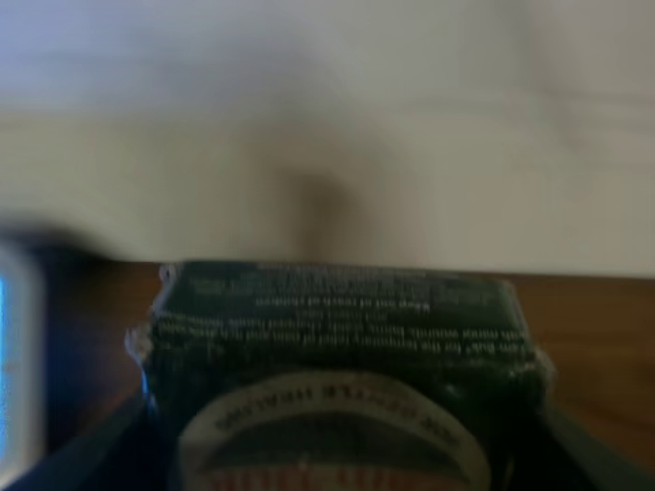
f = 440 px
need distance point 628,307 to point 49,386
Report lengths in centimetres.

Looks like 38.8 centimetres.

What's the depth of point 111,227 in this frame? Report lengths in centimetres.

Estimated at 25.9 centimetres.

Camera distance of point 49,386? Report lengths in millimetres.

Estimated at 229 millimetres.

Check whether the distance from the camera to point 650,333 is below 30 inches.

Yes.

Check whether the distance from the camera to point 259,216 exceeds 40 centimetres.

No.

